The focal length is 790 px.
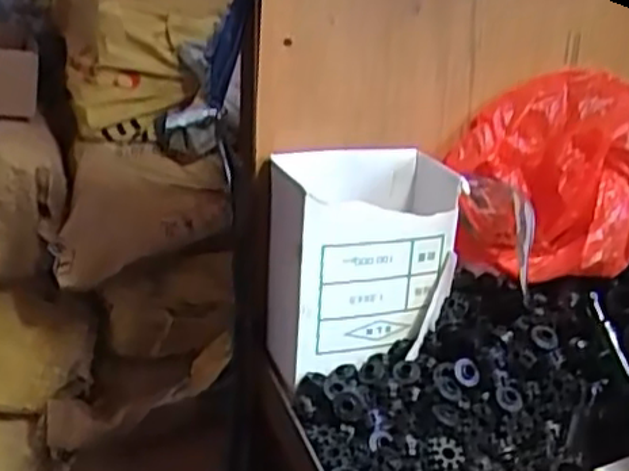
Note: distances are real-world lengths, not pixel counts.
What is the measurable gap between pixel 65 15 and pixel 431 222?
3.363ft

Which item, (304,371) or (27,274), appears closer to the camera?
(304,371)

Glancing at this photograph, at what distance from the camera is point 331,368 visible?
559 mm

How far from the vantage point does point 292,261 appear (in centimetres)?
50.5

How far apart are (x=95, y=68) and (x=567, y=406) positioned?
0.755 meters

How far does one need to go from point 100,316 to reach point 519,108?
68.0 cm

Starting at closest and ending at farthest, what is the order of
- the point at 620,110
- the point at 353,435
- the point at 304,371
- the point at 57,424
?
the point at 353,435 → the point at 304,371 → the point at 620,110 → the point at 57,424

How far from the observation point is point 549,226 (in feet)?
1.896

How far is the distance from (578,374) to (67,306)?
0.758 meters

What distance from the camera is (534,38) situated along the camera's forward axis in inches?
24.35

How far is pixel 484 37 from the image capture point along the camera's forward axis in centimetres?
58.5

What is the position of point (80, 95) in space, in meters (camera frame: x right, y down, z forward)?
(-0.315, -0.189, 1.074)

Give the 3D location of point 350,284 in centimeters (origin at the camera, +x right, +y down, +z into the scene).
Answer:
(2.5, 3.4, 53.7)

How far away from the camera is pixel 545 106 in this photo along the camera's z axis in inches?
24.30

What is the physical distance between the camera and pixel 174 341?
109.3cm

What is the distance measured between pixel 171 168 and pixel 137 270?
5.56 inches

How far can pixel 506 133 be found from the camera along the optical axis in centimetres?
60.6

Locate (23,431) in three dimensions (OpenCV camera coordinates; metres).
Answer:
(-0.378, 0.255, 1.040)

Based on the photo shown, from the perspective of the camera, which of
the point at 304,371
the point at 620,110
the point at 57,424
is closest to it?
the point at 304,371

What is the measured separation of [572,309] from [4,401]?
0.764m

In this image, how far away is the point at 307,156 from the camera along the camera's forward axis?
0.581 metres

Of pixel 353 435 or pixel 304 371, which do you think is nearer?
pixel 353 435

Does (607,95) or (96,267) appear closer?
(607,95)
